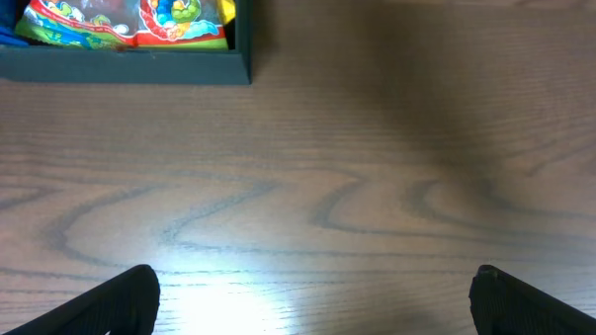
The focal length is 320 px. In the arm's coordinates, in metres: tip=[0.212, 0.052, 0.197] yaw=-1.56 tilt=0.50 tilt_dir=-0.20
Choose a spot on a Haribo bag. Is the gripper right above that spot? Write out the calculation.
Haribo bag: at (84, 22)
Going straight down, the gripper lands at: (288, 223)
Error right in the picture ≈ -0.144 m
Error up in the picture ≈ 0.145 m
Picture right, in the arm's axes = (cos(yaw), sin(yaw)) = (cos(-1.56), sin(-1.56)) = (0.011, -1.000)
Picture up, in the arm's axes = (-sin(yaw), cos(yaw)) = (1.000, 0.011)
Move = error right × picture right + error up × picture up = -0.144 × (0.011, -1.000) + 0.145 × (1.000, 0.011) = (0.143, 0.146) m
Target = tip + move = (0.212, 0.052) + (0.143, 0.146) = (0.355, 0.198) m
Distance to move = √(0.143² + 0.146²) = 0.204 m
Lined up (within 0.02 m)? 0.204 ≥ 0.02, so no
